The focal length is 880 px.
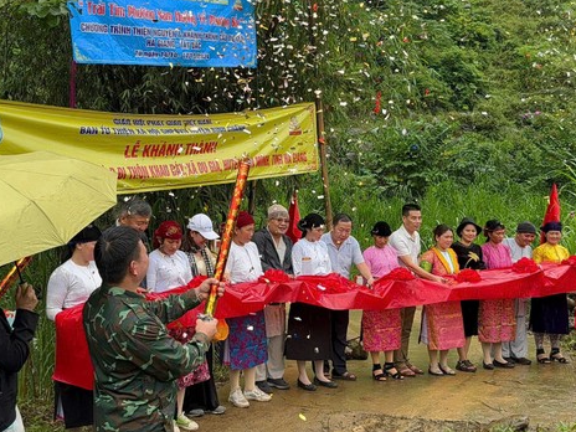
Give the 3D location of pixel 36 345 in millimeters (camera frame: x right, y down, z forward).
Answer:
(-1958, 1012, 6951)

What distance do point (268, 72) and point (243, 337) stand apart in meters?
2.74

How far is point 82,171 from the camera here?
13.9 ft

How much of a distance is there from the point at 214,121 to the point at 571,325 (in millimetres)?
4876

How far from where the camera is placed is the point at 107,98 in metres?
8.08

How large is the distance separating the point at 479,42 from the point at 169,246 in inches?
675

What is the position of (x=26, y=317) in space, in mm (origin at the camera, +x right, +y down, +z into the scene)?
(-1212, 470, 4142)

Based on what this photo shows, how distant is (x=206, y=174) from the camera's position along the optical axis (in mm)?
7727

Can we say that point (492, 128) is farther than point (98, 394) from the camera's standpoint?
Yes

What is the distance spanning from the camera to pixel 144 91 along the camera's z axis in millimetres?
7911

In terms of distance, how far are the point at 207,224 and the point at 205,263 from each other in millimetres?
347

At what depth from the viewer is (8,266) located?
25.0 feet

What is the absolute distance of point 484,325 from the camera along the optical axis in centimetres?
793

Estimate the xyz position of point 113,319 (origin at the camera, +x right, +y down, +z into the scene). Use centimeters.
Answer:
(-72, 43, 368)

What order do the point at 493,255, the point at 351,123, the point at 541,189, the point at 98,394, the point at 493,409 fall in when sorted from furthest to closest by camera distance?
the point at 541,189
the point at 351,123
the point at 493,255
the point at 493,409
the point at 98,394

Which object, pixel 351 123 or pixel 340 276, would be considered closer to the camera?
pixel 340 276

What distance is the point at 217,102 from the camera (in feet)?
27.3

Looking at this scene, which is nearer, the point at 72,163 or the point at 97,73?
the point at 72,163

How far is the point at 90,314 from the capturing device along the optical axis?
3.78m

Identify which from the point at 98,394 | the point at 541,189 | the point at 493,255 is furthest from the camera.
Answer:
the point at 541,189

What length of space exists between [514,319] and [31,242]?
5422 millimetres

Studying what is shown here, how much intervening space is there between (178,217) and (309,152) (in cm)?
141

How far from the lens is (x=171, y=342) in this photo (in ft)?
12.2
